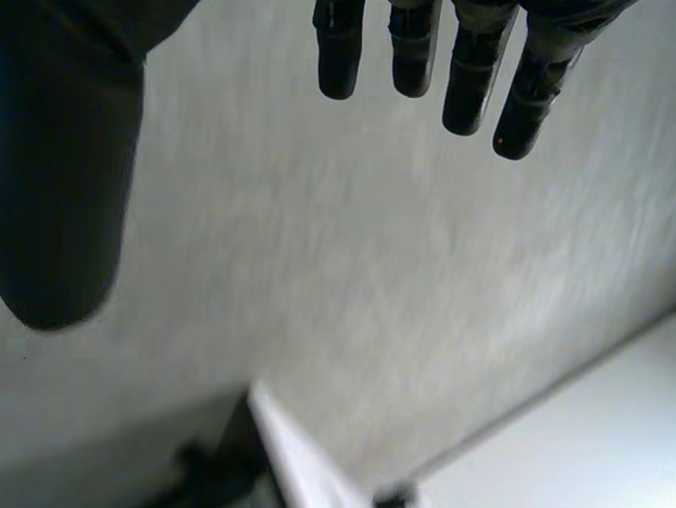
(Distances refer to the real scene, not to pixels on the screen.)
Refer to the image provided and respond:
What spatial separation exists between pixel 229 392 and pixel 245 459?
0.298m

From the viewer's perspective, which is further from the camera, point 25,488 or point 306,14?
point 25,488

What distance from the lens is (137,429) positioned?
102.6cm

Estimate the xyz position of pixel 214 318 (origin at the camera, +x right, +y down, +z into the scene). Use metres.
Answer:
(-0.254, 0.132, 0.935)

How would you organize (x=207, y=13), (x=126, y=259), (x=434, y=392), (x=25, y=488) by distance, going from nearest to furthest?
(x=207, y=13)
(x=126, y=259)
(x=25, y=488)
(x=434, y=392)

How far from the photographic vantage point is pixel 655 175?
1345mm

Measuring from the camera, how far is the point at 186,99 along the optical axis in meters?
0.673

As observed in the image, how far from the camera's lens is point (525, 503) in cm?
161.5

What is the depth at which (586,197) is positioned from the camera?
1253 mm

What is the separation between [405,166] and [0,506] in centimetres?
116.5

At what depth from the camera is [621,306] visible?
176.2 centimetres

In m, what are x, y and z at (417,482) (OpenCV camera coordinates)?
(0.302, 0.872, 1.744)

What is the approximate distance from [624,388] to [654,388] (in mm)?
105

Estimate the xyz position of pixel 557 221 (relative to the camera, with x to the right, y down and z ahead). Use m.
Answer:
(0.591, -0.088, 1.259)

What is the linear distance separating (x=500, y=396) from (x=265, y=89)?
1.505 metres

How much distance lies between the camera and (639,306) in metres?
1.832

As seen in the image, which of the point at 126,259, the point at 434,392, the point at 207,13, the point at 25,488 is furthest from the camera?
the point at 434,392

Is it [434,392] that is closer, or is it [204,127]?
[204,127]

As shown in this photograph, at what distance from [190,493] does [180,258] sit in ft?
2.386

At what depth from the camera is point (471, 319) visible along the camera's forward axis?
4.426 ft

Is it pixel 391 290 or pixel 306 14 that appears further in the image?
pixel 391 290

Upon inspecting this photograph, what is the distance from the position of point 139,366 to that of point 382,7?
2.640ft

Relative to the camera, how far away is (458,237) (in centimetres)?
111.5
